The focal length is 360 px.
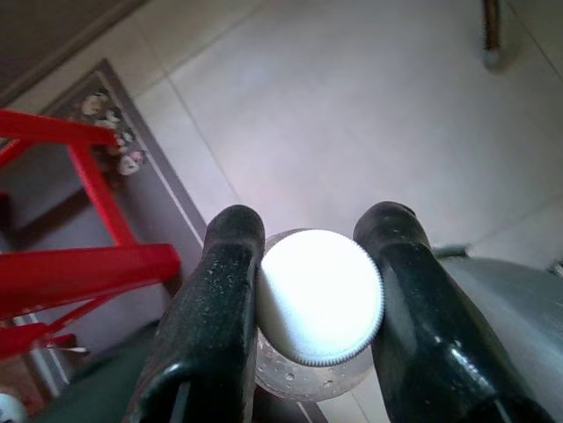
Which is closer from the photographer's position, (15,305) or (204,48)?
(15,305)

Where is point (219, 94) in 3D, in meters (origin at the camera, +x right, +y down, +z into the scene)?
(-0.126, -0.227, 0.698)

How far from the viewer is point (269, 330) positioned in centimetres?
7.0

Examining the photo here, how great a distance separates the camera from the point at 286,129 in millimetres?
670

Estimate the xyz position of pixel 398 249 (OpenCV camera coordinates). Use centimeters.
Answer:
(2.4, 0.8, 7.4)

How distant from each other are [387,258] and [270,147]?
61.8cm

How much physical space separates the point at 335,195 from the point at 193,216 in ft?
0.927

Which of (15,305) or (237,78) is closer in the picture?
(15,305)

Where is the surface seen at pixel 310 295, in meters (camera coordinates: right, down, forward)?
(0.005, 0.017, 0.071)

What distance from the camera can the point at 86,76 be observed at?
74.1 centimetres

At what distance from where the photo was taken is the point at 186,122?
711mm

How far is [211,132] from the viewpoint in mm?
701

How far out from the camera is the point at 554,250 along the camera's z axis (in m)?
0.595

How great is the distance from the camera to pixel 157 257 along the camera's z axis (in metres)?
0.655

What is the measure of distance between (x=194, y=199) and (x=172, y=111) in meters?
0.186

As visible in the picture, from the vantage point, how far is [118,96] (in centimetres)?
72.3

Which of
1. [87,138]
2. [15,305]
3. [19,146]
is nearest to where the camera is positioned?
[15,305]

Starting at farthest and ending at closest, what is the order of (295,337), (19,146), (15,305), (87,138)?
(87,138) → (19,146) → (15,305) → (295,337)

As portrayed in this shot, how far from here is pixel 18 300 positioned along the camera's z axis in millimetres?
415

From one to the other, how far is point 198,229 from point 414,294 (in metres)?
0.674

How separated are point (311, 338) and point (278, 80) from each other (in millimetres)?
662

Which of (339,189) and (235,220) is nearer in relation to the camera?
(235,220)
